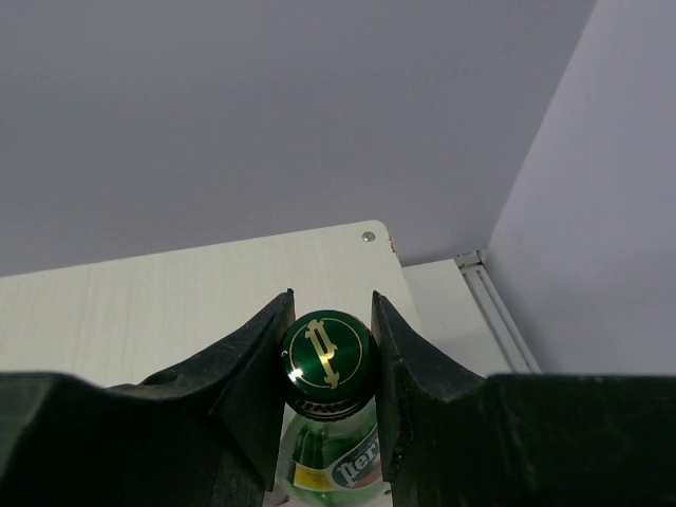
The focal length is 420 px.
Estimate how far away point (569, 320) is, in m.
0.636
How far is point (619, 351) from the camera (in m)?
0.551
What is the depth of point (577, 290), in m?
0.609
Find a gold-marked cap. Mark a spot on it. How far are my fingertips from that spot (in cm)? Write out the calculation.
Where the fingertips would meet: pixel (331, 303), depth ~ 14.9 cm
Gold-marked cap: pixel (330, 349), depth ~ 11.1 cm
Ahead = object depth - fingertip depth = 11.1 - 14.9 = -3.8 cm
Right of the fingertips ~ 0.1 cm
Down from the fingertips ~ 0.8 cm
Straight-line distance = sqrt(ahead**2 + right**2 + down**2) = sqrt((-3.8)**2 + 0.1**2 + 0.8**2) = 3.9 cm
